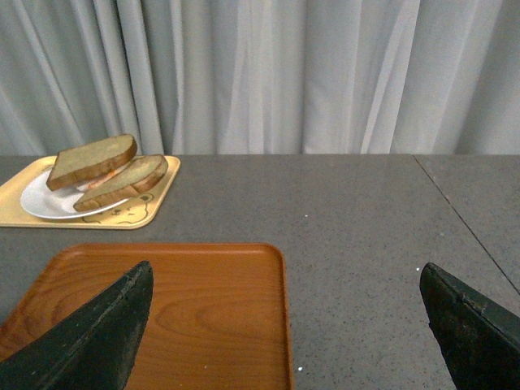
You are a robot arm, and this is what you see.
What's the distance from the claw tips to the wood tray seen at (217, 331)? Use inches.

10.9 inches

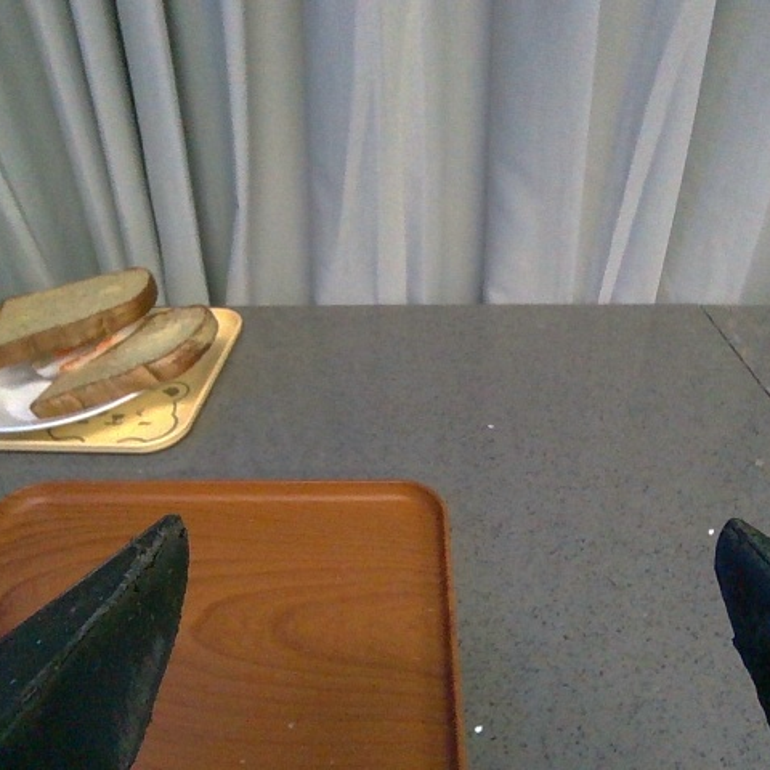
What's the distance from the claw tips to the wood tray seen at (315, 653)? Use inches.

10.8 inches

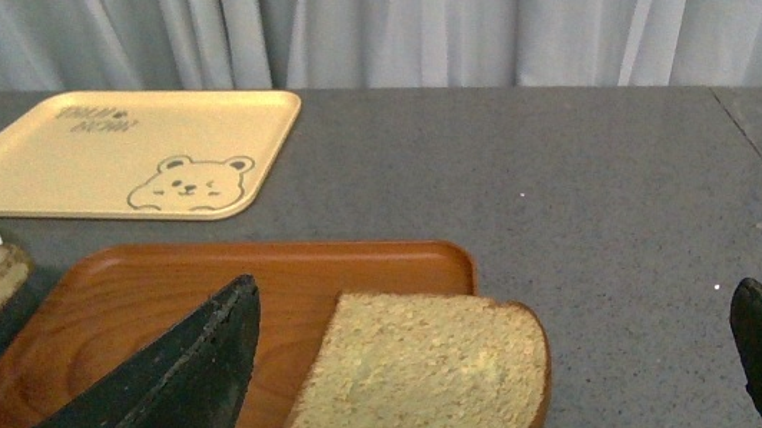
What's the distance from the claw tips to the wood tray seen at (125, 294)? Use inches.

16.2 inches

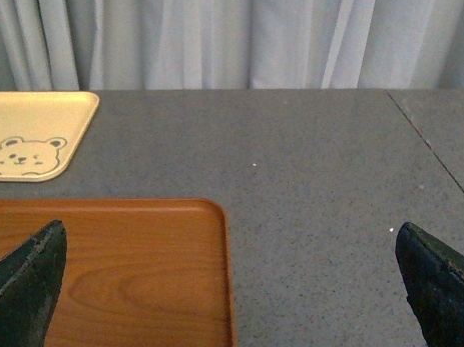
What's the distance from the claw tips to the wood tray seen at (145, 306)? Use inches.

10.9 inches

